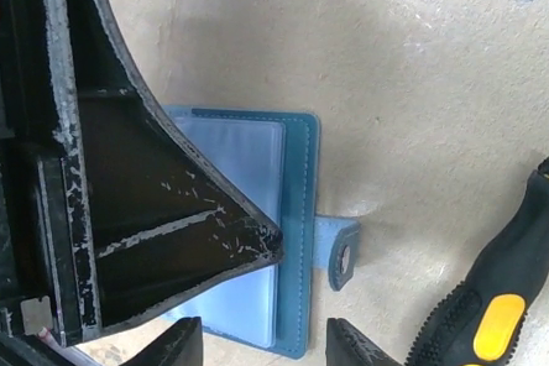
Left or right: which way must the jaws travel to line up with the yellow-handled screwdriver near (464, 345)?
right
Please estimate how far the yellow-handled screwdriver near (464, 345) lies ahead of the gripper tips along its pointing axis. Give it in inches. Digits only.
0.5
